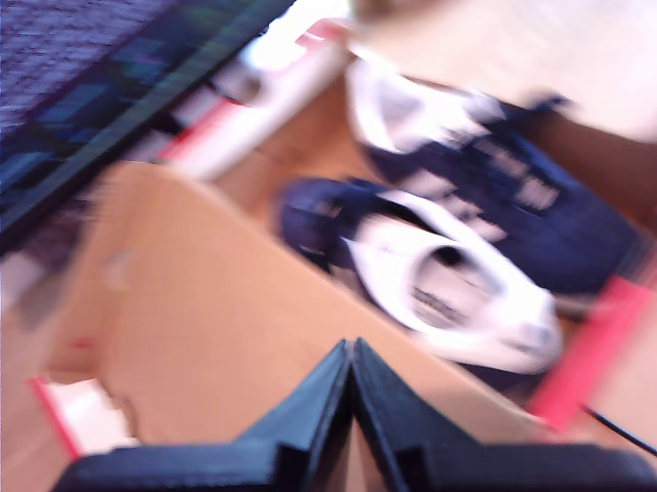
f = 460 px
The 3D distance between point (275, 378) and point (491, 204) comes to 20 cm.
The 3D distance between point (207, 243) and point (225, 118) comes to 14 cm.
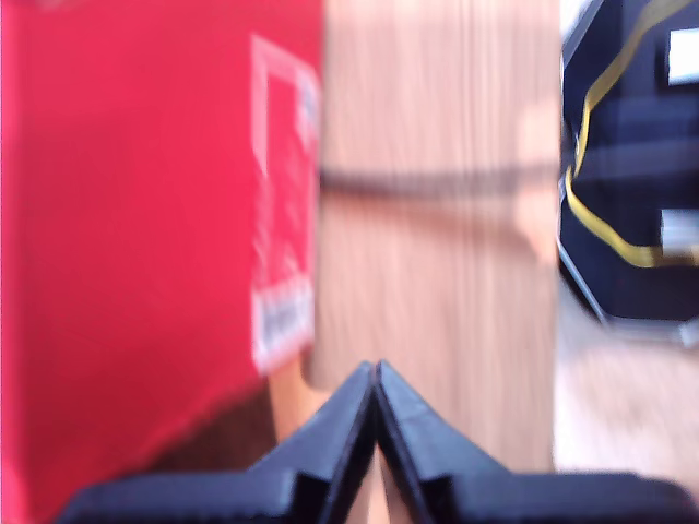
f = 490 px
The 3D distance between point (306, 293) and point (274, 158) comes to 5 cm.
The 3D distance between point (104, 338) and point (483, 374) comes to 12 cm.
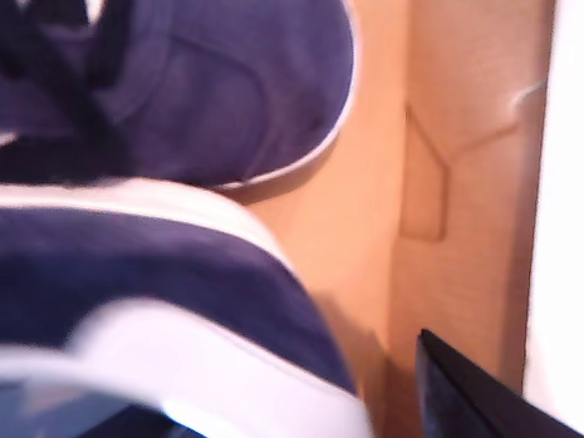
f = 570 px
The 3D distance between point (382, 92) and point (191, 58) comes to 10 cm.
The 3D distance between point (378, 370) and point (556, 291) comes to 9 cm.
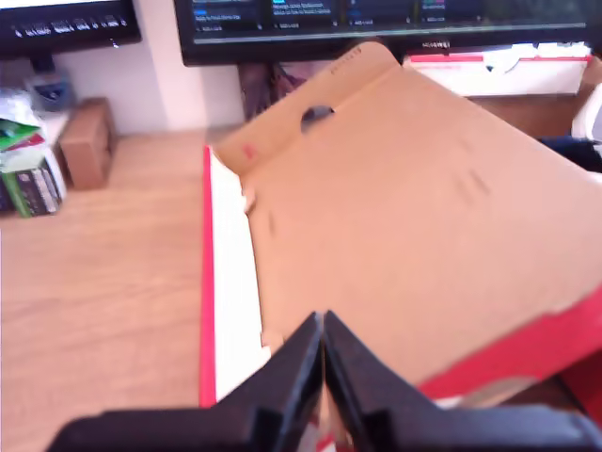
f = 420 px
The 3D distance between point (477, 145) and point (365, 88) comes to 16 cm.
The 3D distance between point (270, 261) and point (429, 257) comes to 12 cm.
